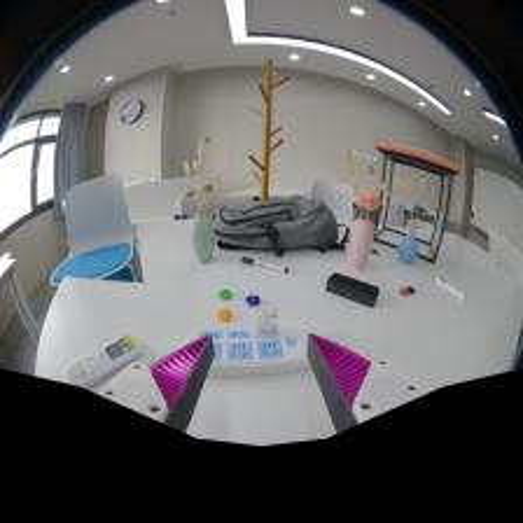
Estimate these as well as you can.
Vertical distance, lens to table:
27.2 cm
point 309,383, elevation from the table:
0.0 cm
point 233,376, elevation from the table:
0.0 cm
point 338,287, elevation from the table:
2.5 cm
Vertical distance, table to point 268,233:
7.5 cm
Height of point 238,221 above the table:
10.1 cm
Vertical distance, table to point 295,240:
5.2 cm
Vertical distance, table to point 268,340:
3.1 cm
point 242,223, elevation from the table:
9.5 cm
